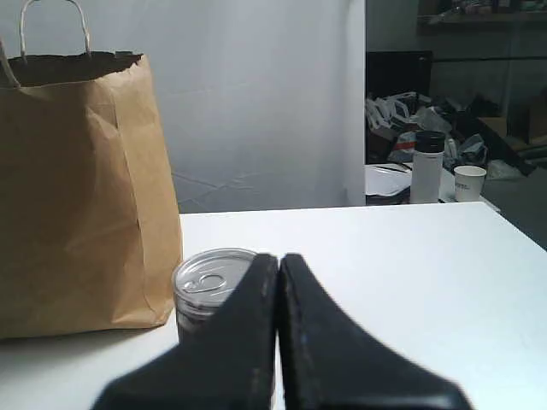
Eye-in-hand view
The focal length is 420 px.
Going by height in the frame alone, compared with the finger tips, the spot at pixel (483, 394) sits lower.
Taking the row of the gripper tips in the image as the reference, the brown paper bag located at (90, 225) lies above it.
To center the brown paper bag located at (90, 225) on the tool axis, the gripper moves 0.16 m to the left and 0.09 m down.
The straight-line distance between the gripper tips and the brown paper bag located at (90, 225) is 0.30 m.
